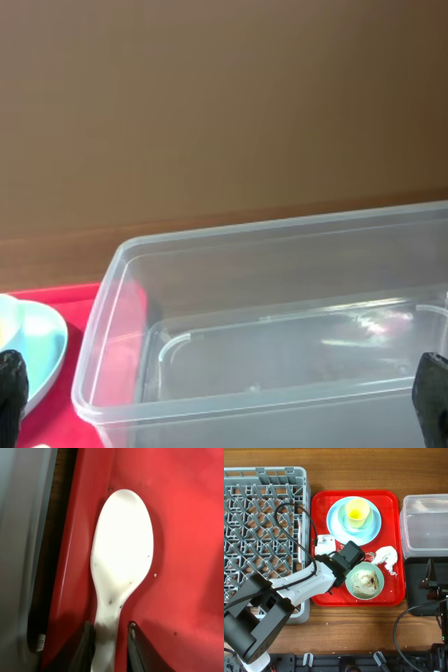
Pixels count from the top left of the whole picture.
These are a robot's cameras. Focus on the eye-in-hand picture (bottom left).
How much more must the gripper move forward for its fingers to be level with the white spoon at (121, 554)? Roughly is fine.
2 cm
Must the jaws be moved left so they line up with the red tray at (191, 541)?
no
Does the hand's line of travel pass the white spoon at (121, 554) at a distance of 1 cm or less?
no
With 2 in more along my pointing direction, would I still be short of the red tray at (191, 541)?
no
